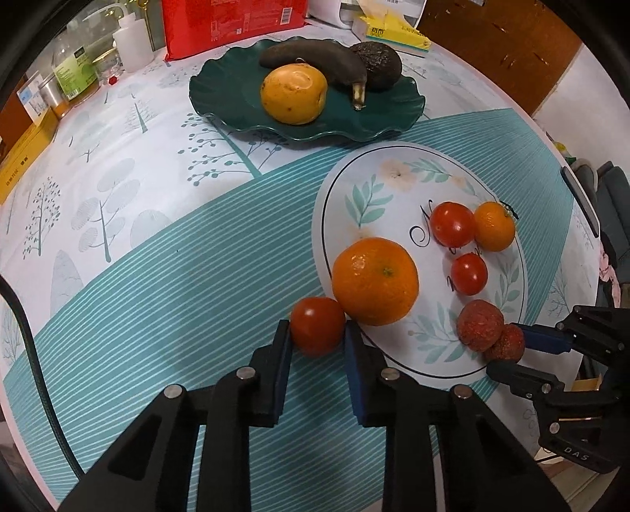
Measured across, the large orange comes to 4.3 centimetres.
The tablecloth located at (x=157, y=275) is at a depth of 13.1 centimetres.
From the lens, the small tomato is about 10.9 centimetres away.
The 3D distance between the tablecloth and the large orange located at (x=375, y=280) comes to 12.9 centimetres.
